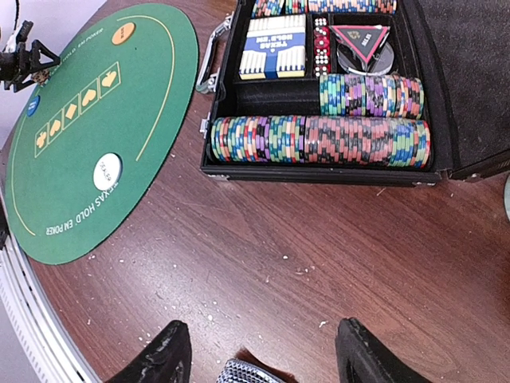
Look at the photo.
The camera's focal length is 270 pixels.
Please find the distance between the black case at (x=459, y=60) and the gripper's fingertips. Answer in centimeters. It's 24.2 cm.
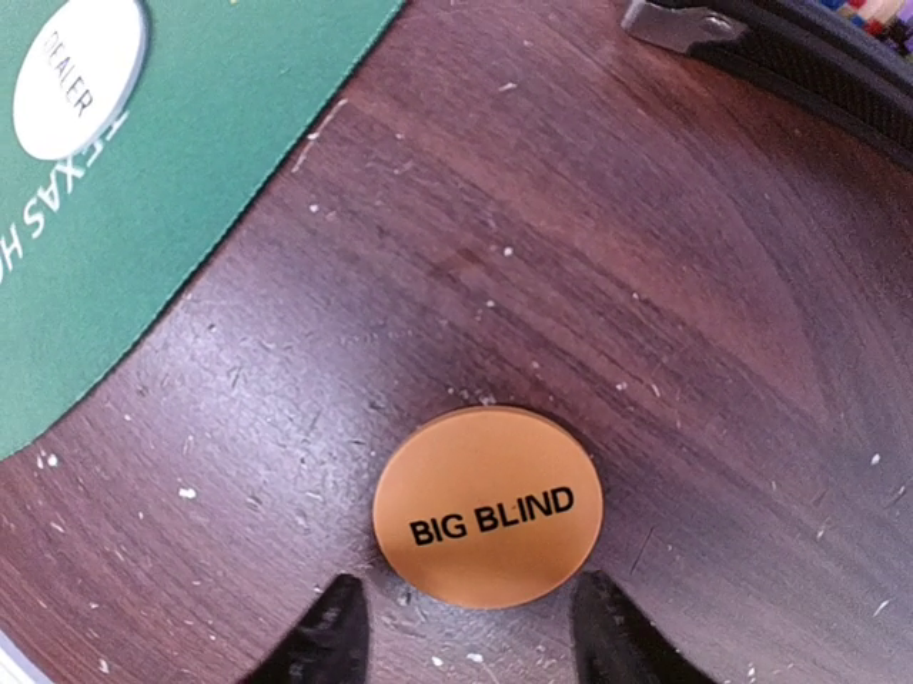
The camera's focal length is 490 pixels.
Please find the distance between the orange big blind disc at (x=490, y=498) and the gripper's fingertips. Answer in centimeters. It's 2.4 cm.
